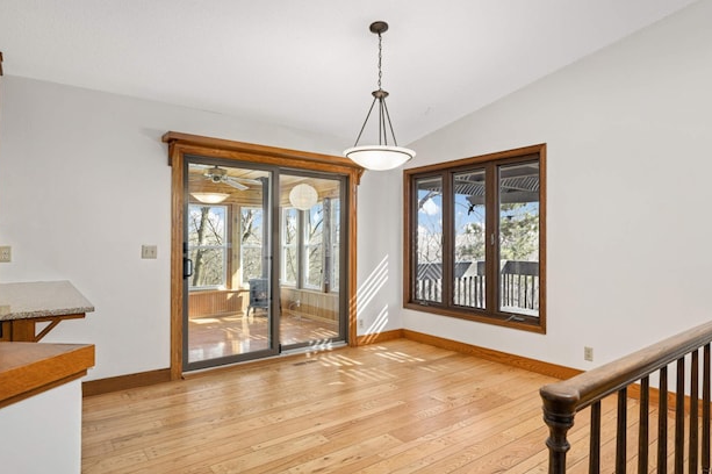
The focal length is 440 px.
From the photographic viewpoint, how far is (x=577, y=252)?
12.5ft

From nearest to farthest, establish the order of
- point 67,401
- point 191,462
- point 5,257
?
point 67,401
point 191,462
point 5,257

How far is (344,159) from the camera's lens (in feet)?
15.8

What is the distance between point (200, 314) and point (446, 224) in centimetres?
285

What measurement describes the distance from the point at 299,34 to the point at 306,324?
9.96 ft

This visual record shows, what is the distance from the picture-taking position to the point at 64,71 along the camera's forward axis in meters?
3.24

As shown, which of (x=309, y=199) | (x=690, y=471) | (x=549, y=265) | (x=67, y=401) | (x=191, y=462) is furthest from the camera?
(x=309, y=199)

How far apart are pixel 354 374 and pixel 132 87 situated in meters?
3.11

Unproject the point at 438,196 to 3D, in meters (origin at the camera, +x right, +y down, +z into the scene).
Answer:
(0.99, -0.48, 5.24)

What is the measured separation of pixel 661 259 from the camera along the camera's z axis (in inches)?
130

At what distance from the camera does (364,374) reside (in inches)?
160

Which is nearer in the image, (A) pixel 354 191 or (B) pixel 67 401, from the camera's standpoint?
(B) pixel 67 401

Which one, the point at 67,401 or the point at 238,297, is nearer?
the point at 67,401

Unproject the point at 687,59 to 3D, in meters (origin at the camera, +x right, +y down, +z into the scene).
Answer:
(2.42, -1.30, 3.17)

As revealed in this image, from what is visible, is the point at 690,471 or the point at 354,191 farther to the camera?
the point at 354,191

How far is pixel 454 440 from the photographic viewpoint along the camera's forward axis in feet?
8.95

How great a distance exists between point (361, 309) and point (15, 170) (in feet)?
11.5

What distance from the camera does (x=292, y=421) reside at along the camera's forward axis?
3014 mm

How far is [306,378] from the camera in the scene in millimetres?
3950

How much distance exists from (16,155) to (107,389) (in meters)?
1.92

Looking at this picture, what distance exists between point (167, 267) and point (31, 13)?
2.04 m

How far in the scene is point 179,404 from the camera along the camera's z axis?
10.9ft

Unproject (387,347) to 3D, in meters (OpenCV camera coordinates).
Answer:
(0.37, 1.29, 5.07)
